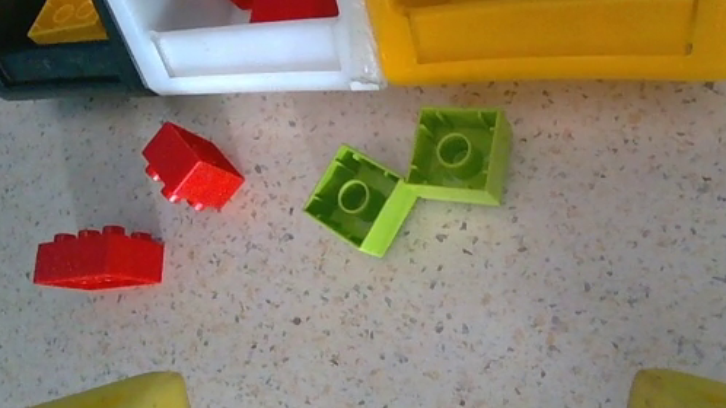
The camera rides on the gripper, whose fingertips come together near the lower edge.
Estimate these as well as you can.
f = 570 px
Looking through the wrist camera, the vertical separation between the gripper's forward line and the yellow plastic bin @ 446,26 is four centimetres up.
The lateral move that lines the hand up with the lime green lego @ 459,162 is two centimetres right.
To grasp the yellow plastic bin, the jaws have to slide right.
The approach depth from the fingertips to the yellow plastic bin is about thirteen centimetres.
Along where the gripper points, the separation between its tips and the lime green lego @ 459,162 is twelve centimetres.
